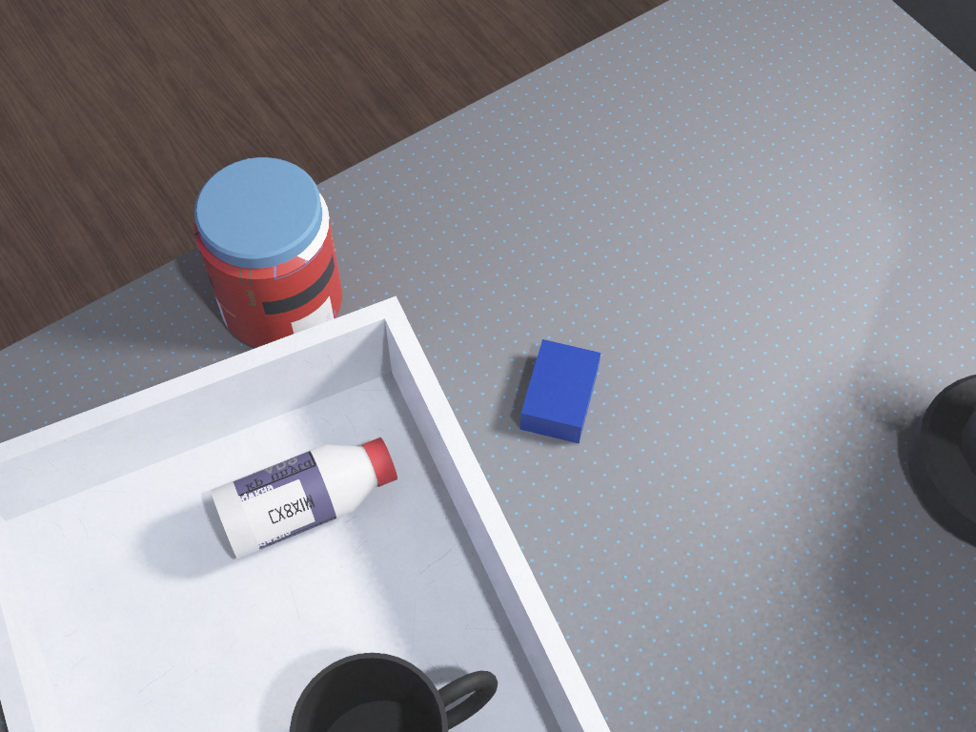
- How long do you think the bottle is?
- 11.3 centimeters
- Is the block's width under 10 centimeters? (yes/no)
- yes
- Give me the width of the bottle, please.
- 4.6 centimeters
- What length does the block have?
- 6.5 centimeters
